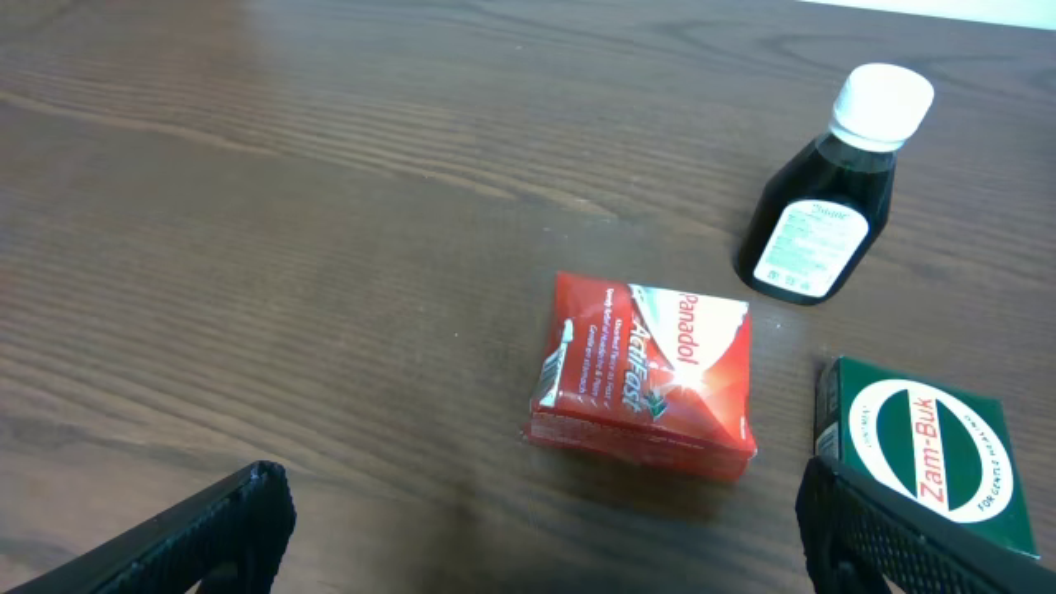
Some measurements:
1. Lit by the same flash from equal distance, which of the white cap located at (x=885, y=98) or the squat red cardboard box located at (x=639, y=398) would block less of the light?
the white cap
2. Standing equally far from each, which of the squat red cardboard box located at (x=639, y=398) or the white cap located at (x=885, y=98) would call for the longer focal length to fill the shot?
the white cap
3. To tow the green Zam-Buk box located at (x=914, y=431) further from the centre of the photo, which side of it should the rope be tied to, right or left?
right
